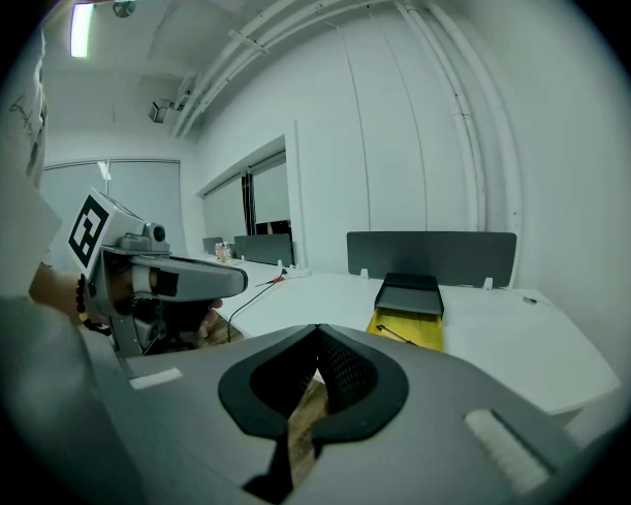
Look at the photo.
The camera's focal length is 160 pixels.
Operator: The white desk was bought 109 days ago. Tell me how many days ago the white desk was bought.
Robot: The white desk was bought 109 days ago.
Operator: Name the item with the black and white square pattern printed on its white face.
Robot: A cube-shaped visual marker
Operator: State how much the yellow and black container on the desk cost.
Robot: Can't tell from the photo.
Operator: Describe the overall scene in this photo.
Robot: A wide-angle view shows a white room with long white desks, dark grey divider panels and pipes running along the wall and ceiling. A yellow and black container sits on the desk, and a person on the left holds a grey device with a patterned marker on it. Dark gripper jaws are in the foreground.
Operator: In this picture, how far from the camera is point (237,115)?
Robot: Looks like 133.3 centimeters.
